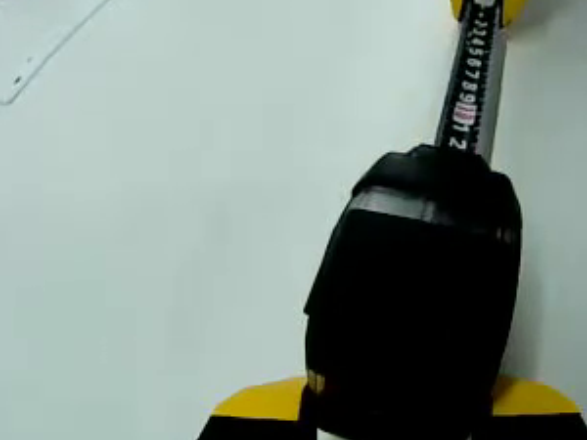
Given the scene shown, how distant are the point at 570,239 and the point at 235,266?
15.5 centimetres

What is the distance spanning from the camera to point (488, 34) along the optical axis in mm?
226

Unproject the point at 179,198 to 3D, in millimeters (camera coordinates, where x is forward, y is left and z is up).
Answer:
(222, 63, 11)

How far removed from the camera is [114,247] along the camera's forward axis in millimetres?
216

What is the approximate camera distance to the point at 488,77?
0.210 metres

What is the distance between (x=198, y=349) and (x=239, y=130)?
12.5 cm

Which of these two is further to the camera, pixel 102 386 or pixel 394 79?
pixel 394 79

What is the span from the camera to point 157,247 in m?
0.208

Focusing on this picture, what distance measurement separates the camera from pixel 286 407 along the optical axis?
0.323ft

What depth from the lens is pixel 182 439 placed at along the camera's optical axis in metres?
0.156

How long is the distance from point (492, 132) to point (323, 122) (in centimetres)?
9.2

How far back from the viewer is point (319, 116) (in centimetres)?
23.0

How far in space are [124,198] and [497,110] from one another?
0.721ft

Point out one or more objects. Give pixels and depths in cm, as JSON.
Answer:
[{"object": "case", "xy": [413, 296], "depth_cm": 8.2}]

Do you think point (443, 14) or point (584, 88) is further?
point (443, 14)

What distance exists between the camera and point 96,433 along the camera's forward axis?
165 mm

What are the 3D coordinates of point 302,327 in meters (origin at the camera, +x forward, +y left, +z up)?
(0.170, -0.002, -0.045)
